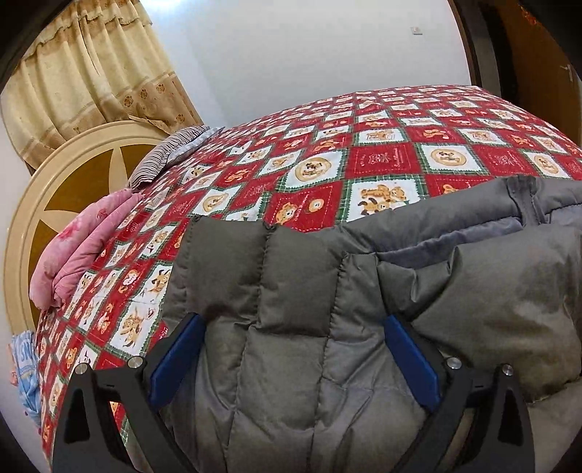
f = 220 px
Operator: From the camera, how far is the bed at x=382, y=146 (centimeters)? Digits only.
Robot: 29.3
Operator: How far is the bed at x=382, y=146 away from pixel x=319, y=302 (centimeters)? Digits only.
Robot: 29.3
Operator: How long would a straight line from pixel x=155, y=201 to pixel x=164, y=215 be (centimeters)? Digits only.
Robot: 18.4
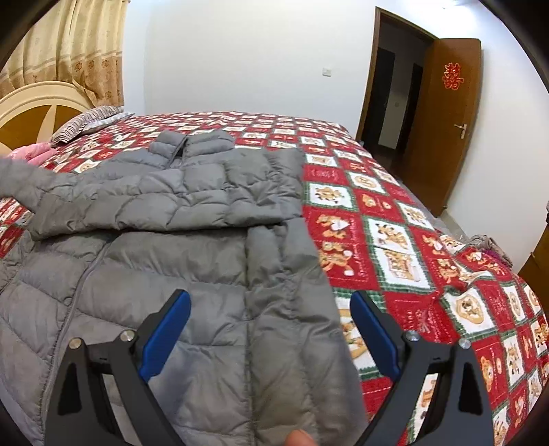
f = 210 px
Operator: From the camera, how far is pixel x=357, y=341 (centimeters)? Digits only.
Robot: 15.6
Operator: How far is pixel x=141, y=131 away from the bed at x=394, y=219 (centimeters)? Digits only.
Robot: 96.2
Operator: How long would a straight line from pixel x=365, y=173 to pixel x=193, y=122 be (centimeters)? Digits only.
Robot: 76.8
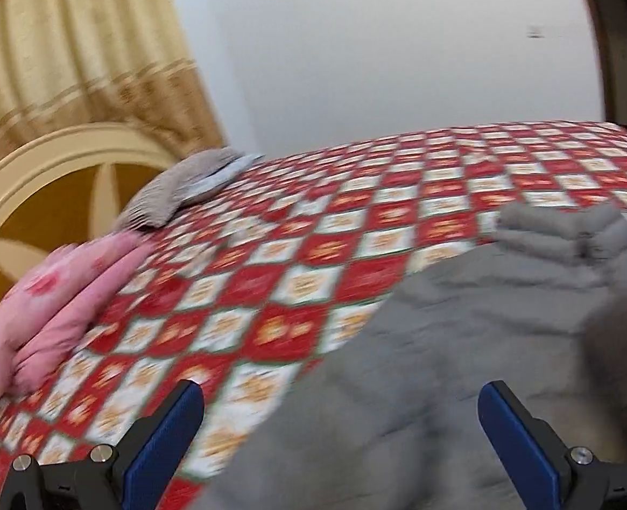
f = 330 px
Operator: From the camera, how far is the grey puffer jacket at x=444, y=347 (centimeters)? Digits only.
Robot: 25.0
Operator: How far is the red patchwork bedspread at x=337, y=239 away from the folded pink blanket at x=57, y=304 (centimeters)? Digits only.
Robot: 59.5
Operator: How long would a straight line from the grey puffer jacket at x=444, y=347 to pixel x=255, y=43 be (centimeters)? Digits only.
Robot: 229.5
